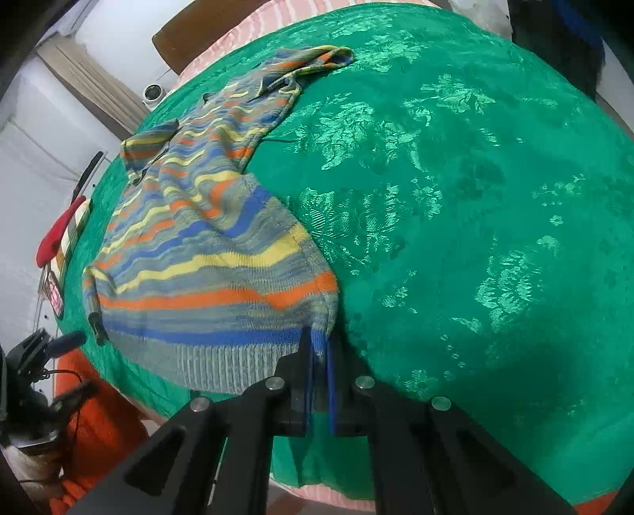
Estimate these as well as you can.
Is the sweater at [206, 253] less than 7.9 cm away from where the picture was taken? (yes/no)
No.
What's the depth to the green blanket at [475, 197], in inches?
4.0 in.
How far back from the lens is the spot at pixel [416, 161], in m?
0.125 m.
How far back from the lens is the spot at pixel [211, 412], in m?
0.061 m.
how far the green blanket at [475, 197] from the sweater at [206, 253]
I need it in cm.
16.8 cm.
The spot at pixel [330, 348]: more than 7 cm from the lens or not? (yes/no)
Yes.
